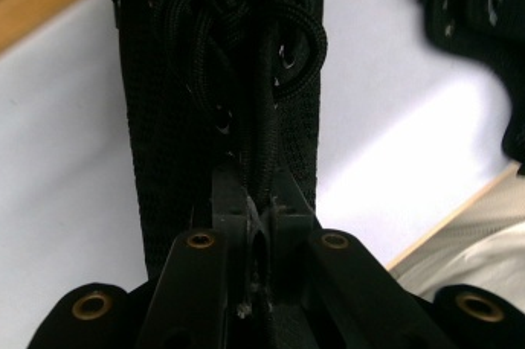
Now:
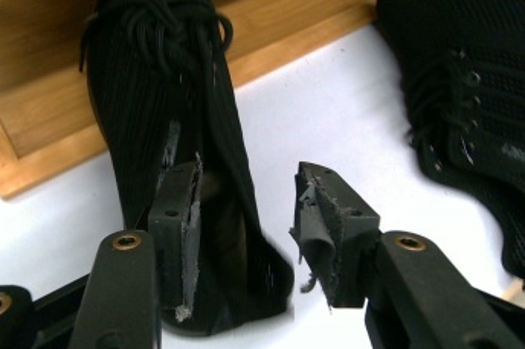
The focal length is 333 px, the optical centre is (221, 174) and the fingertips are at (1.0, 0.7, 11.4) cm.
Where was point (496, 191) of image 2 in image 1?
[518, 57]
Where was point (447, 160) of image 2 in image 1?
[463, 20]
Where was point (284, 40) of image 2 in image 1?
out of view
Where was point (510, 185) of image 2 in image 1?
out of view
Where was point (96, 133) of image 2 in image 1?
out of view
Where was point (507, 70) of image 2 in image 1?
out of view
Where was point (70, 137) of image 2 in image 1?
out of view
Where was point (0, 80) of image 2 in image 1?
out of view
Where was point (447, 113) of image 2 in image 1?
out of view
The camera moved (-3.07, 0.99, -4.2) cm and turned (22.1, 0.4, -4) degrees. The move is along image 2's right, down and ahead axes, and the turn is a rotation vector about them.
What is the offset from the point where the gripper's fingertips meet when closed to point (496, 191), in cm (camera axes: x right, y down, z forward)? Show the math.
Match in image 1: (518, 57)
Lens distortion: small, but there's too little parallax to triangulate reliably
Depth by eye ~ 26.4 cm
Right of the camera ~ 22.1 cm
Down from the camera ~ 1.4 cm
Offset = (right, down, depth) - fingertips = (22.1, 1.4, 26.4) - (1.0, 0.7, 11.4) = (21.1, 0.7, 15.0) cm
Between the fingers? no
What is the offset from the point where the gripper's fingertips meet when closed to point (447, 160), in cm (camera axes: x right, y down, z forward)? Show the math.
Match in image 1: (463, 20)
Lens distortion: small, but there's too little parallax to triangulate reliably
Depth by eye ~ 27.1 cm
Right of the camera ~ 18.7 cm
Down from the camera ~ -1.1 cm
Offset = (right, down, depth) - fingertips = (18.7, -1.1, 27.1) - (1.0, 0.7, 11.4) = (17.7, -1.8, 15.7) cm
Between the fingers? no
